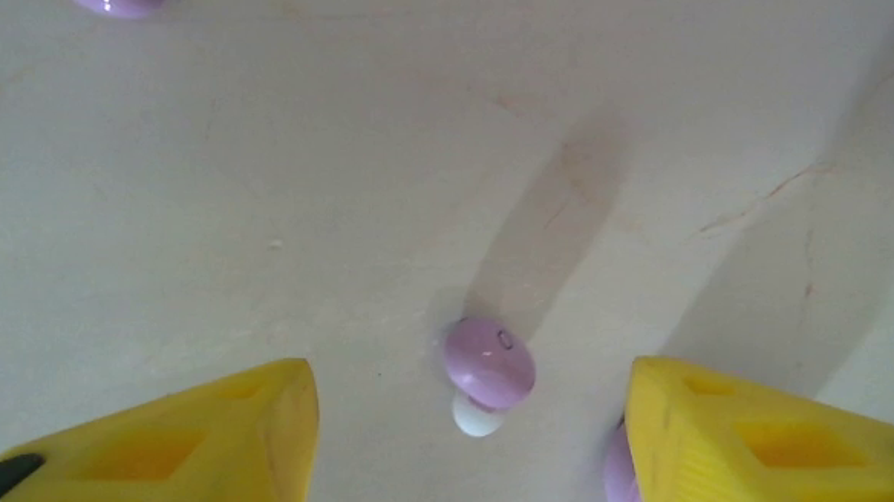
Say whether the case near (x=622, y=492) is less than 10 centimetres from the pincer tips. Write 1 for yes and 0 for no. 1
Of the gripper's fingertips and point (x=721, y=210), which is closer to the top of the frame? point (x=721, y=210)
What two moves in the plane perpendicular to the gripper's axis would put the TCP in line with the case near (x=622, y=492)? 3.7 centimetres to the right, then 6.3 centimetres down
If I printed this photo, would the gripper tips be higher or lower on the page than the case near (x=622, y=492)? higher
